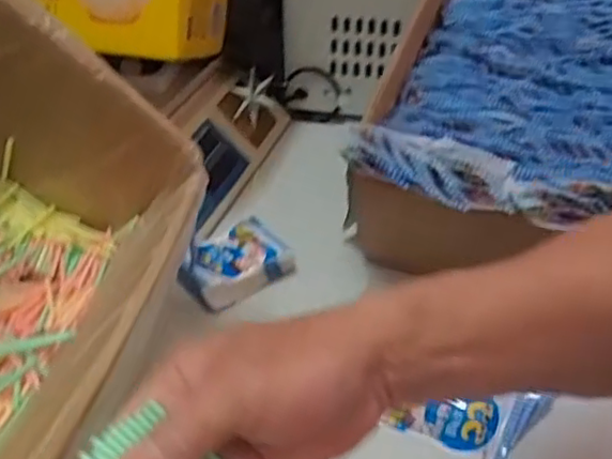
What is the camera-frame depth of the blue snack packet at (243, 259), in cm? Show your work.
Opposite edges: (184, 290), (278, 237)
Real size across the line of sight ~ 10.6 cm
Size in pixels = sqrt((278 - 184)**2 + (290 - 237)**2) = 108 px
Focal length ~ 670 px
Depth = focal length * real size / size in pixels = 670 * 10.6 / 108 = 65.8 cm
